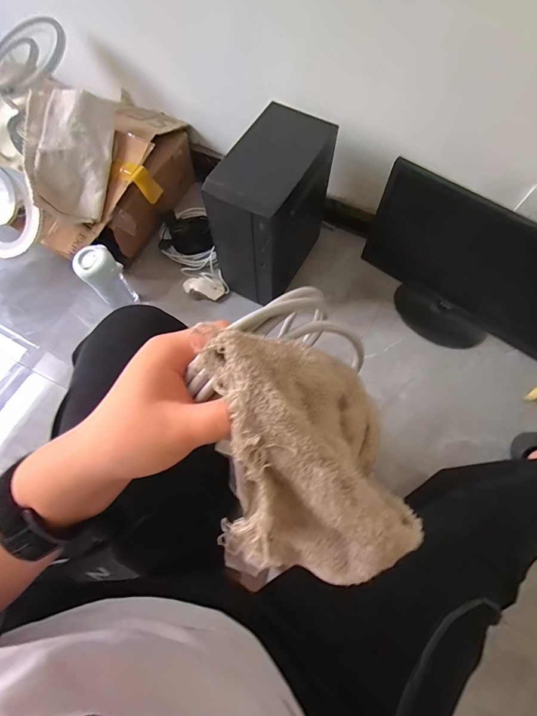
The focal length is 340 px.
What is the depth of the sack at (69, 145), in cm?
82.9
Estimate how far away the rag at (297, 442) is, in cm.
16.9
